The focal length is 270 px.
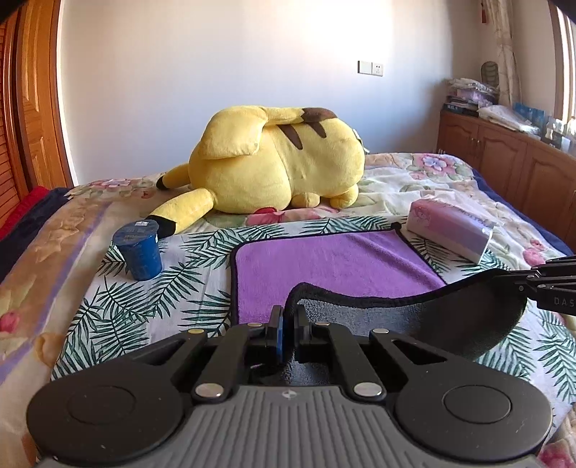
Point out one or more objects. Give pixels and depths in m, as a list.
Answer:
- purple towel (331,265): 0.366 m
- blue cup (139,250): 0.309 m
- big yellow plush toy (277,162): 0.517 m
- purple tissue pack (452,229): 0.390 m
- wooden cabinet (504,158): 1.065 m

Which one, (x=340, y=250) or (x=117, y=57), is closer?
(x=340, y=250)

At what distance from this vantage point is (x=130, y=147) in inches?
51.48

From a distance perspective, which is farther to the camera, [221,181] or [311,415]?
[221,181]

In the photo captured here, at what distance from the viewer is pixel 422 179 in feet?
2.51

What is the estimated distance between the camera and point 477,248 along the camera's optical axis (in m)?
0.36

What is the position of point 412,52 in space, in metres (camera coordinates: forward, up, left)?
(1.250, 1.276, -0.788)

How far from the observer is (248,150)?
46.8 centimetres

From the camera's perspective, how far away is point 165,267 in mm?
360

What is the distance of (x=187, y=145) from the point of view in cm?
139.2

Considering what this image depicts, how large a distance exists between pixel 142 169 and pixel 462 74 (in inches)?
90.34

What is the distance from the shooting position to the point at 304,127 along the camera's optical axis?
0.53 meters

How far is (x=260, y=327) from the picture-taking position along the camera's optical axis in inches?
4.07

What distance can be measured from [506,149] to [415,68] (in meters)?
0.79

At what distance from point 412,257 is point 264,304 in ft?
0.78

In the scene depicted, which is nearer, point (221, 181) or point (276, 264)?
point (276, 264)

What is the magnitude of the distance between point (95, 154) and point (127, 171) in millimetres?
263

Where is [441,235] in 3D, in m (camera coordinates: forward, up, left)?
(0.410, 0.023, -0.260)
